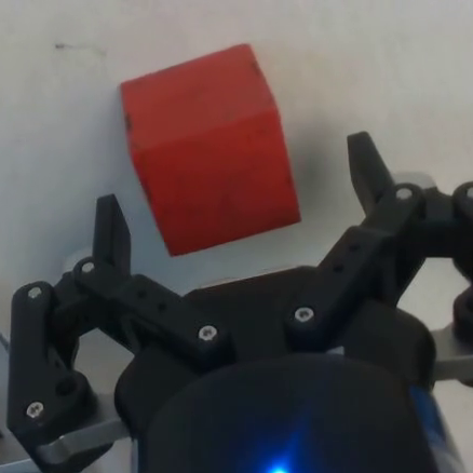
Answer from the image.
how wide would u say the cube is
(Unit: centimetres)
4.8 centimetres
